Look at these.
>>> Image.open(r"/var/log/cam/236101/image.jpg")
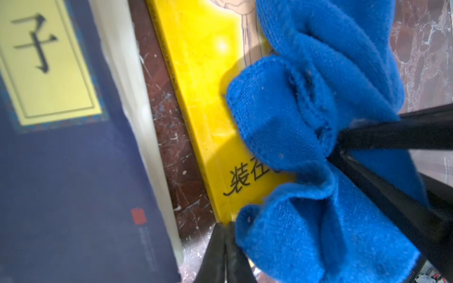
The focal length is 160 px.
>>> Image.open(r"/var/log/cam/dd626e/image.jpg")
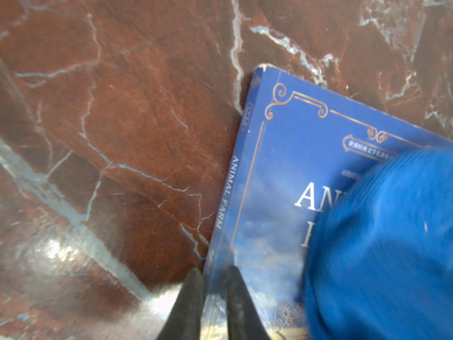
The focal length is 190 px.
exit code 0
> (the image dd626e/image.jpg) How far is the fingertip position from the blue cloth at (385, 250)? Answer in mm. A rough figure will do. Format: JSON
{"estimate_mm": 102}
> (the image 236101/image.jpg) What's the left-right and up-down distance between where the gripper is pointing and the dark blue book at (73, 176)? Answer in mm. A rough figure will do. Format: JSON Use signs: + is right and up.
{"right_mm": -63, "up_mm": 46}
